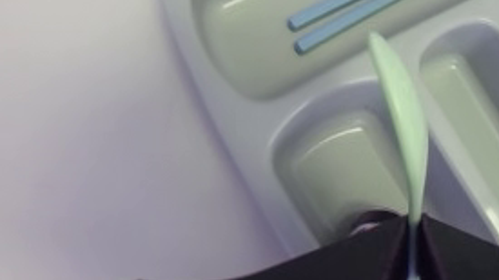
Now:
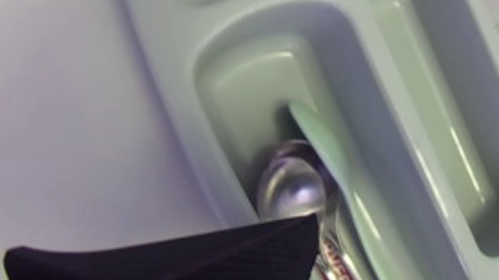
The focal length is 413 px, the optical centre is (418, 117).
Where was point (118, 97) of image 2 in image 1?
[208, 183]
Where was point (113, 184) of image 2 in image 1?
[210, 258]
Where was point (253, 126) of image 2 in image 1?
[332, 200]
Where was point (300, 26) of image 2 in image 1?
[364, 103]
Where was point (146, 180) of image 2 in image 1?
[240, 253]
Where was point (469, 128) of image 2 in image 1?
out of view
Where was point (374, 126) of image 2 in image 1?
[444, 187]
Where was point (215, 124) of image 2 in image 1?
[298, 199]
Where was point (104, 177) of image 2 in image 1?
[201, 252]
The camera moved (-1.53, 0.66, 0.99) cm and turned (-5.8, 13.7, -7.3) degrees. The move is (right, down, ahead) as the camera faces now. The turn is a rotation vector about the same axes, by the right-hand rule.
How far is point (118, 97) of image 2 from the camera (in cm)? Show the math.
Same point in image 1: (208, 183)
Lens distortion: too large to triangulate
Estimated depth ≈ 12.4 cm
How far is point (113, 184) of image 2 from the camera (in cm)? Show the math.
Same point in image 1: (210, 258)
Lens distortion: too large to triangulate
Estimated depth ≈ 11.9 cm
